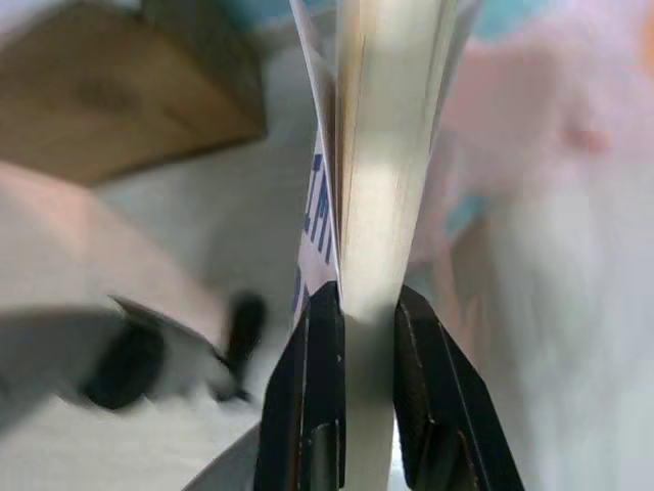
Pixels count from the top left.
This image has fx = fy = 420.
the surface at (570,308) vs the thin white blue-lettered book at (382,153) nearer camera ... thin white blue-lettered book at (382,153)
lens-to-surface at (539,165) distance (m) ... 0.22
the surface at (109,209) depth value (m) ... 0.89
